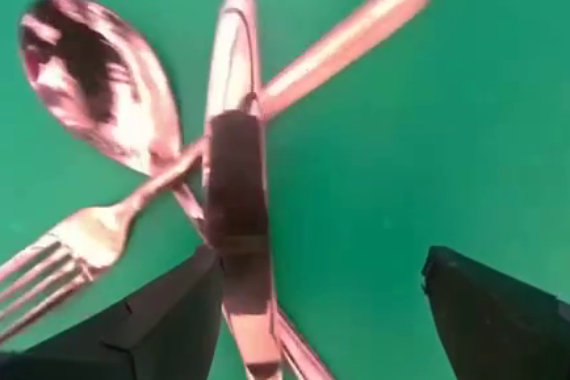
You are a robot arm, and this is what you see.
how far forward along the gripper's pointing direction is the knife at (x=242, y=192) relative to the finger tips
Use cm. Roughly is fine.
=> 2 cm ahead.
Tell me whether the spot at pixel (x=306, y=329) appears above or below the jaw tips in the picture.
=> In the picture, the spot at pixel (x=306, y=329) is below the jaw tips.
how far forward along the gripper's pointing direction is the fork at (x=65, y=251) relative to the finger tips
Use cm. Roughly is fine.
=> 2 cm ahead.
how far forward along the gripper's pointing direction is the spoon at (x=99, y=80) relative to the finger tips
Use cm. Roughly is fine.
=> 3 cm ahead.
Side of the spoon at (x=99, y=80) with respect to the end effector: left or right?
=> Left for the spoon at (x=99, y=80).
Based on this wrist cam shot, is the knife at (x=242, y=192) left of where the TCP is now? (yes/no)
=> yes
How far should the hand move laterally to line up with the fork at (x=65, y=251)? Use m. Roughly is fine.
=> Roughly 0.08 m to the left for the fork at (x=65, y=251).
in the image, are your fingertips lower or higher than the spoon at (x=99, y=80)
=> The fingertips are lower in the image.
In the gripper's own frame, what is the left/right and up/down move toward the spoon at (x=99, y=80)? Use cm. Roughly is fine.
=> The alignment correction needed for the spoon at (x=99, y=80) in the gripper frame is 7 cm to the left and 4 cm up.
